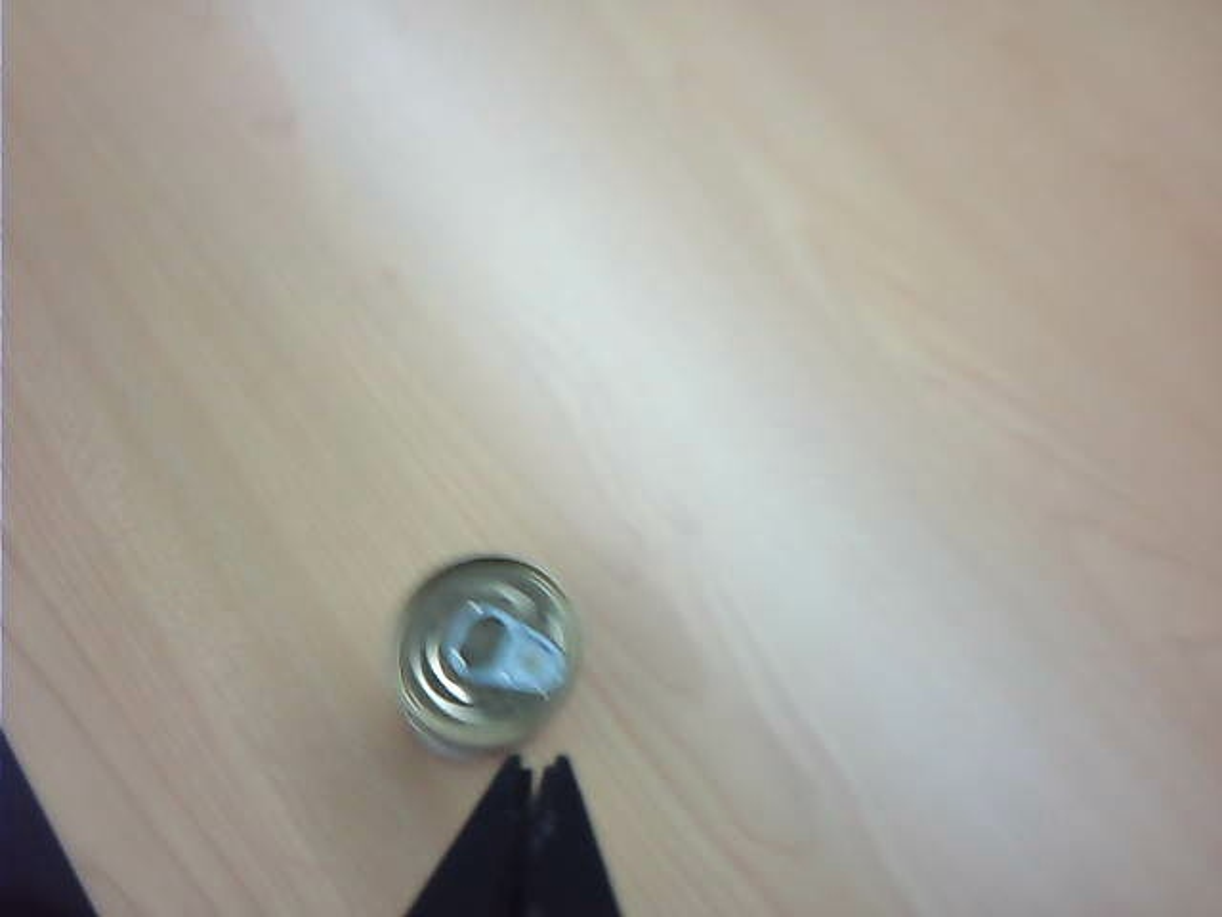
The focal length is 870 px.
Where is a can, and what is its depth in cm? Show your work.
Location: (489, 635)
Opposite edges: (488, 556), (488, 749)
Span in pixels = 749 - 556 = 193 px
Physical span ≈ 5.7 cm
Distance from the camera = focal length * physical span / span in pixels = 870 * 5.7 / 193 = 25.7 cm
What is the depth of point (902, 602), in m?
0.36
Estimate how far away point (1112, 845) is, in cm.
33.5
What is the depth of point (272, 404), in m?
0.34
